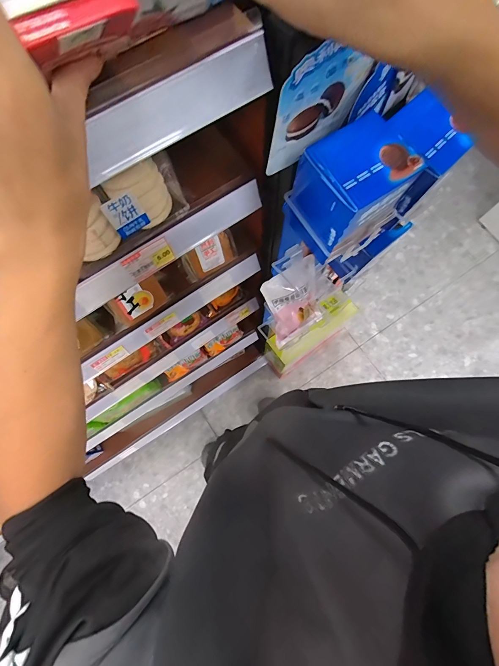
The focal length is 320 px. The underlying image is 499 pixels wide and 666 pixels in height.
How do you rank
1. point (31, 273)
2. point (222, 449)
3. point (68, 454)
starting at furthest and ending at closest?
1. point (222, 449)
2. point (68, 454)
3. point (31, 273)

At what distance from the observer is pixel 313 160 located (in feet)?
0.983

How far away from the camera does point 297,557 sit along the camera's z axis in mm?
205

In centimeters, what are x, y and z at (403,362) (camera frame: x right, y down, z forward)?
(74.1, 14.4, 154.9)

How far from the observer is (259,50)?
27.6 centimetres

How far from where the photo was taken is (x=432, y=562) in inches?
5.87

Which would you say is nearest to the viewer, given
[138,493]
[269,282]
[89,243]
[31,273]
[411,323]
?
[31,273]

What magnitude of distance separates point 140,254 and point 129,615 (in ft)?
1.159

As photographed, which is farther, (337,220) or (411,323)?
(411,323)

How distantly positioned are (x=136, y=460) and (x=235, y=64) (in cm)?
150.8

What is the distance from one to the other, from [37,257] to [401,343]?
5.415ft

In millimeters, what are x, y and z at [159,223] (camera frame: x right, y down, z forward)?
(-113, -137, 401)

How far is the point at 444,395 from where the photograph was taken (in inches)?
12.00

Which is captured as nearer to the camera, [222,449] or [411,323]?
[222,449]

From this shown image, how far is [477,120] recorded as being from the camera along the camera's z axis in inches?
8.93

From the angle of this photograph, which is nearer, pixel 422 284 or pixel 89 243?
pixel 89 243

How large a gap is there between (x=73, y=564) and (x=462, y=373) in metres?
1.733

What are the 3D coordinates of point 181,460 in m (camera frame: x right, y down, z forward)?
(-0.312, 0.587, 1.474)

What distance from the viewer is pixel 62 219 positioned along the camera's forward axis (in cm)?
20.1

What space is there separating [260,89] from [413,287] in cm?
162.2

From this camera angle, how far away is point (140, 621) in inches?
7.20

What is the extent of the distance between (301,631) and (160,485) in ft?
4.637

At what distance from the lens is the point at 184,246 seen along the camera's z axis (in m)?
0.495
